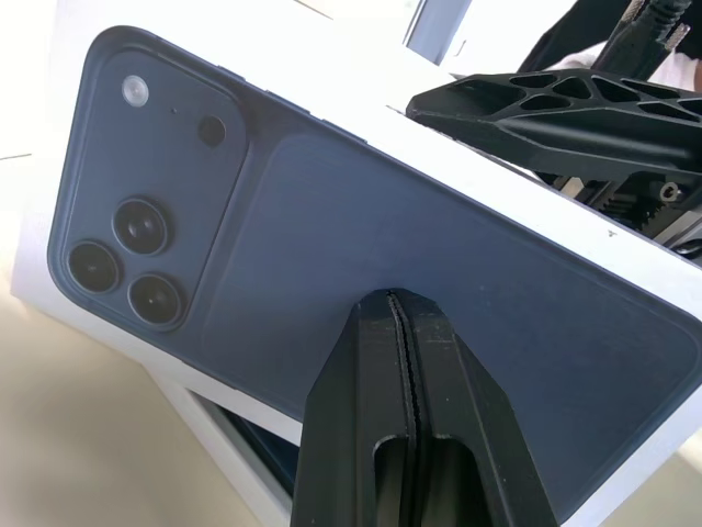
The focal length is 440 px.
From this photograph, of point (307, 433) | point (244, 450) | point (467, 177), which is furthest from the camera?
point (244, 450)

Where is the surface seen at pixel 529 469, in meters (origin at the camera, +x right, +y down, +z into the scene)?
(0.023, 0.027, 0.056)

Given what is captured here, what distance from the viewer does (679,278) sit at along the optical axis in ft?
0.299

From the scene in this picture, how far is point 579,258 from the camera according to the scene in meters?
0.092

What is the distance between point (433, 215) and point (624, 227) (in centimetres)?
4.0

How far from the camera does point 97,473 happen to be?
11.6cm

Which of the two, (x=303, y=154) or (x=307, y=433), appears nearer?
(x=307, y=433)

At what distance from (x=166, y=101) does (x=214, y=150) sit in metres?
0.015

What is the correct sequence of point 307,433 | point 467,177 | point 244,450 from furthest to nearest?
point 244,450 → point 467,177 → point 307,433

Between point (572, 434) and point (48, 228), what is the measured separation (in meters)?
0.136

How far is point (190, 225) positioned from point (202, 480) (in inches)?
2.97

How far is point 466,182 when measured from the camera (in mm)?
91

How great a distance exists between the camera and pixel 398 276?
97 millimetres

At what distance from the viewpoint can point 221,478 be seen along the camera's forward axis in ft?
0.415

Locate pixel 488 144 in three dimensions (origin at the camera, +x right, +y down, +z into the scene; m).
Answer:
(0.033, -0.029, 0.104)

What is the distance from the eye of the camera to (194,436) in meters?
0.131

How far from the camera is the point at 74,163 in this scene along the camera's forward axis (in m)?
0.100

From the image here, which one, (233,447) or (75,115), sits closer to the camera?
(75,115)

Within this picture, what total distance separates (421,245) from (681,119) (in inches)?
2.97

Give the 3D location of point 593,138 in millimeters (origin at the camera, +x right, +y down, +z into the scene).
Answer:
(61, -32, 107)

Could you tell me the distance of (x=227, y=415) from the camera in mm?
133

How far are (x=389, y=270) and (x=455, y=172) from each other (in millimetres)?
25

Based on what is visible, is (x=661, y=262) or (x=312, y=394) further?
(x=661, y=262)
